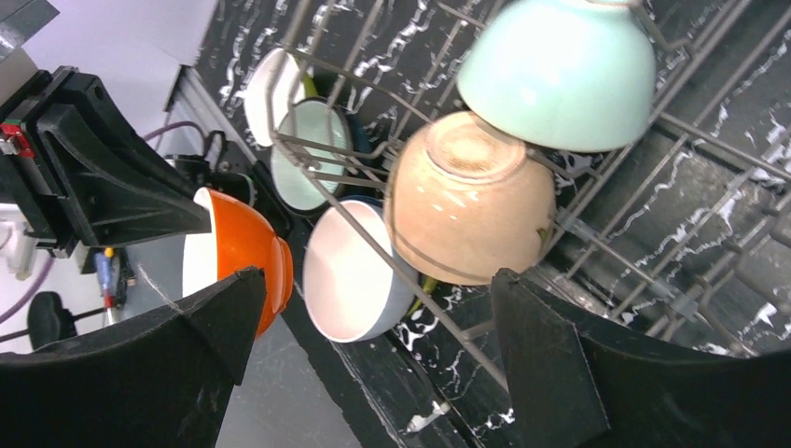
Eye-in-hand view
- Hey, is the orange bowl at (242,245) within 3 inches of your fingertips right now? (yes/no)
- No
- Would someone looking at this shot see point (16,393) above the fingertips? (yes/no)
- No
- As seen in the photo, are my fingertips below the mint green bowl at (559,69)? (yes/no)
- Yes
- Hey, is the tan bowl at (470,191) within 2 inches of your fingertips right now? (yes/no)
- No
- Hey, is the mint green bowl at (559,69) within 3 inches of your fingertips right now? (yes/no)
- No
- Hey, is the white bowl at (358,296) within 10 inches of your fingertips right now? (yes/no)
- Yes
